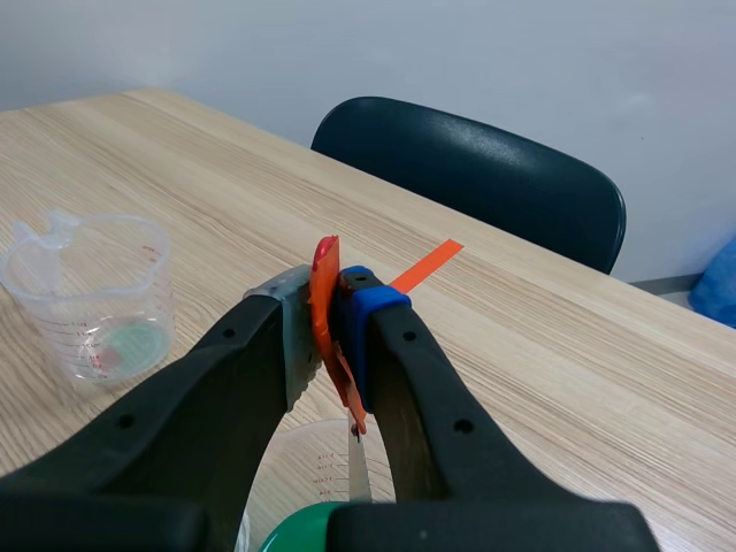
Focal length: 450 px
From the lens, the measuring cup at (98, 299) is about 10.1in away.
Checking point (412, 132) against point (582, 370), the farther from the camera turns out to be point (412, 132).
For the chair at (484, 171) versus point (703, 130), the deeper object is point (703, 130).
